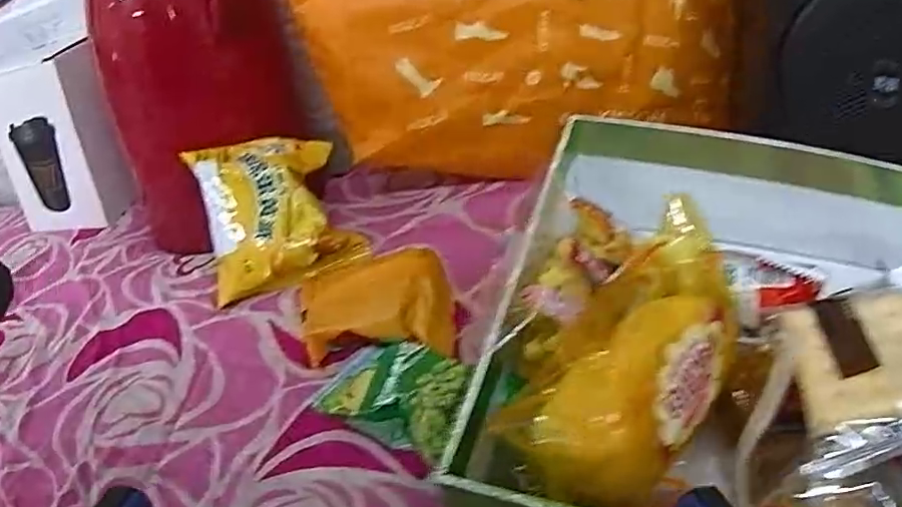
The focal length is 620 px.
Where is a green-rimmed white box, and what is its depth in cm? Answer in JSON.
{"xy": [851, 217], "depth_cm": 25.9}
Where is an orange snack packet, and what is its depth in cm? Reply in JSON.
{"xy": [384, 299], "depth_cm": 28.5}
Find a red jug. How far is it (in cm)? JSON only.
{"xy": [183, 23], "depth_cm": 31.8}
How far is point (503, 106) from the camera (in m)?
0.34
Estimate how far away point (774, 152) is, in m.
0.26
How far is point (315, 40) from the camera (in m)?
0.32
